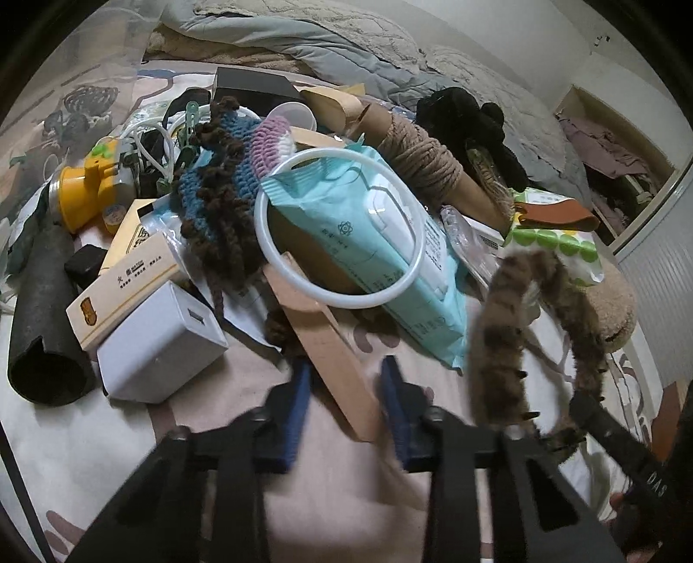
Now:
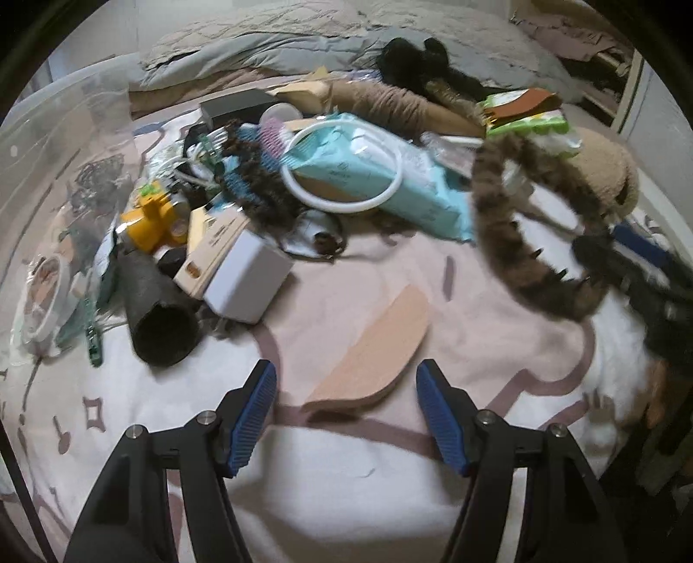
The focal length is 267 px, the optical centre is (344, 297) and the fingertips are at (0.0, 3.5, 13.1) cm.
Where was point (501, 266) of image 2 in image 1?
[484, 415]
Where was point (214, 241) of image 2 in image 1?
[124, 280]
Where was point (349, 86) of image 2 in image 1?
[388, 116]
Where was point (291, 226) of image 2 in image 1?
[242, 282]
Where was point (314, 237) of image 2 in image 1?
[268, 315]
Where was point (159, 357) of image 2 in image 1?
[39, 394]
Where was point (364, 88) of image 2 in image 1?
[402, 126]
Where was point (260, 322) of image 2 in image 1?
[165, 404]
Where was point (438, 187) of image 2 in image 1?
[448, 291]
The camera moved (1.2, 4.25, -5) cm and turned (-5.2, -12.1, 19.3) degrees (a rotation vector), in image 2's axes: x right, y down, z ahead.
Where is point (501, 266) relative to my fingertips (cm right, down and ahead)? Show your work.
Same point in image 1: (484, 415)
Lens distortion: large, but it has little effect on this depth
With the camera's turn undone = (484, 415) rotated by (5.2, 12.1, -19.3) degrees = (593, 335)
Disparity in x = 593 − 501 = 92 px
Pixels from centre = 593 − 344 = 249 px
Depth = (focal length × move right − pixels from centre × move ahead) / disparity = (267 × 1.2 − 249 × (-5)) / 92 = (320.4 − (-1245)) / 92 = 1565.4 / 92 = 17.0 cm
Right of the camera ≈ 11.5 cm
Down from the camera ≈ -2.2 cm
From the fingertips = (right, down, depth) − fingertips = (11.5, -2.2, 17.0) − (0.0, 3.5, 13.1) = (11.5, -5.7, 3.9) cm
Between the fingers? no
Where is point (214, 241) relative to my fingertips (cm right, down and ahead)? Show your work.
Same point in image 1: (124, 280)
Lens distortion: too large to triangulate
Depth by eye ≈ 13.7 cm
Right of the camera ≈ -7.4 cm
Down from the camera ≈ -3.2 cm
From the fingertips = (right, down, depth) − fingertips = (-7.4, -3.2, 13.7) − (0.0, 3.5, 13.1) = (-7.4, -6.7, 0.6) cm
Between the fingers? no
